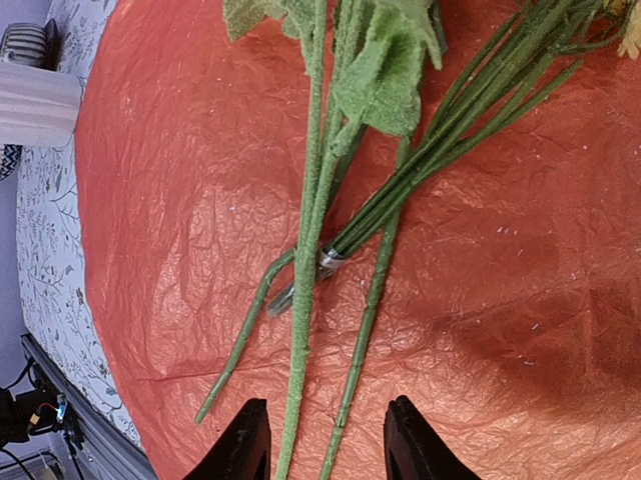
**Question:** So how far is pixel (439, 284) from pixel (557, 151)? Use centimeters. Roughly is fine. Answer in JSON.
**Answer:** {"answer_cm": 6}

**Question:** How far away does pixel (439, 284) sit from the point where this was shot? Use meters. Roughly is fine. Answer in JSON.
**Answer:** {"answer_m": 0.12}

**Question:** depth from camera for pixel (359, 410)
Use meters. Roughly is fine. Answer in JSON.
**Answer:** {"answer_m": 0.14}

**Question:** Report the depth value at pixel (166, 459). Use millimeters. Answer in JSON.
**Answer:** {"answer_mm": 219}

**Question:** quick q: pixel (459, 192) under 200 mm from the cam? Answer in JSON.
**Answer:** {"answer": true}

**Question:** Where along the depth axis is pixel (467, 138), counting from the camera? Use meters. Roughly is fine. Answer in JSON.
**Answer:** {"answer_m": 0.10}

